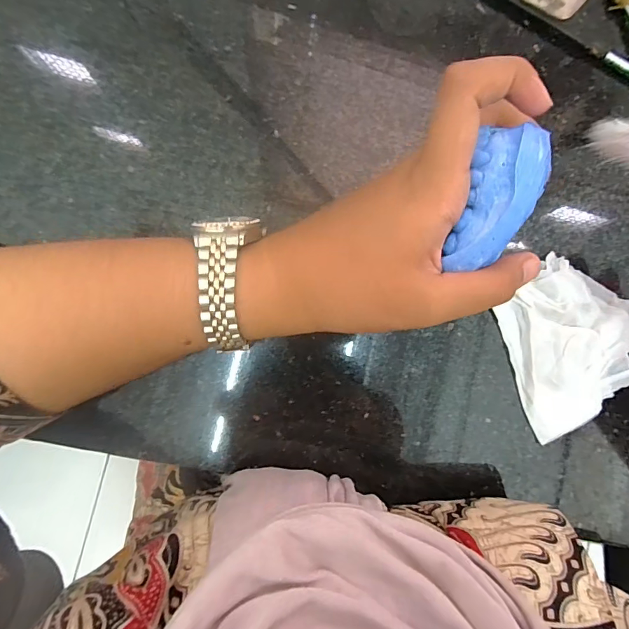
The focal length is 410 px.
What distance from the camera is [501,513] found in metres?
0.200

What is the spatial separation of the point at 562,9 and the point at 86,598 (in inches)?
15.33

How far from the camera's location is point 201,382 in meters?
0.228

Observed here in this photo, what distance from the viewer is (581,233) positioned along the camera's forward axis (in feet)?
0.799

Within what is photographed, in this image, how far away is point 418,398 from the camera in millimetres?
235

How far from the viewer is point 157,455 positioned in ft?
0.735

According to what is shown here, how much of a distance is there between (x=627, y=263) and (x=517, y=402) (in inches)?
4.55

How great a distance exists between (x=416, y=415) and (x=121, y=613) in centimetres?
15.8

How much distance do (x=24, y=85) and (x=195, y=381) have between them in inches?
7.16

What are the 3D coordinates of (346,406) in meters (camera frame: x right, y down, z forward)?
(0.019, 0.052, 0.233)

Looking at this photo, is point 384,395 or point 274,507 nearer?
point 274,507

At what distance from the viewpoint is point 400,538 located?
161 millimetres

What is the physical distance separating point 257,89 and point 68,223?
0.413 ft

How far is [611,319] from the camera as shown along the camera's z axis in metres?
0.235

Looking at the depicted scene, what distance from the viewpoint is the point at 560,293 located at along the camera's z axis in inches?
9.26

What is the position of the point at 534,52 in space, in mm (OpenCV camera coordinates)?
(143, -170, 248)

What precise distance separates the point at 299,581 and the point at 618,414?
217 mm

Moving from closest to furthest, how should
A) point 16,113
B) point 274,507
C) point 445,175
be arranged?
point 445,175, point 274,507, point 16,113

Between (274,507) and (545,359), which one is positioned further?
(545,359)

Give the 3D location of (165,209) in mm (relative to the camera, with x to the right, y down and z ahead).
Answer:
(-80, -57, 226)

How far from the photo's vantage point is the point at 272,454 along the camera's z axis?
0.230 metres

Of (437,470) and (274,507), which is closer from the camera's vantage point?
(274,507)

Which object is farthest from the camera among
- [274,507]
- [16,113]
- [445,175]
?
[16,113]
